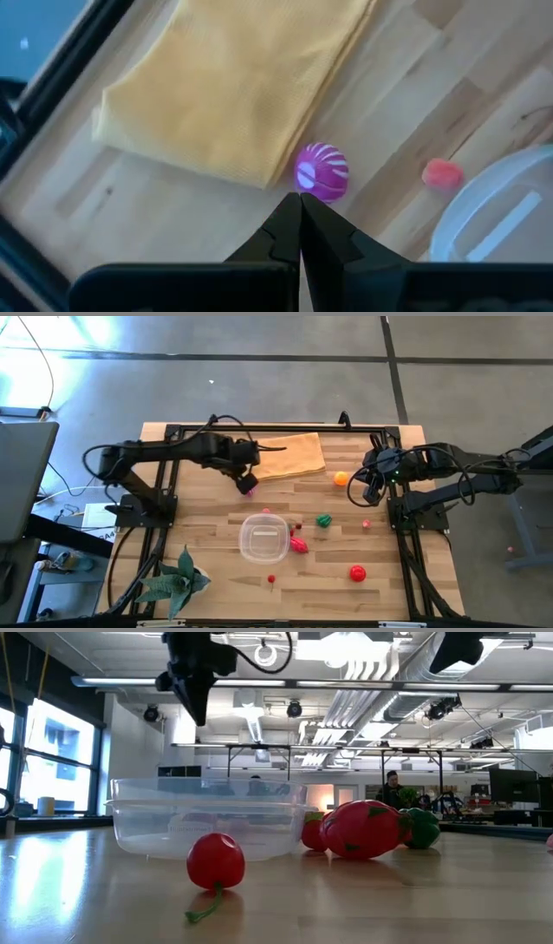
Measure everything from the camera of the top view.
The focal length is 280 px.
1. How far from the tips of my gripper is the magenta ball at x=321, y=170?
Approximately 137 mm
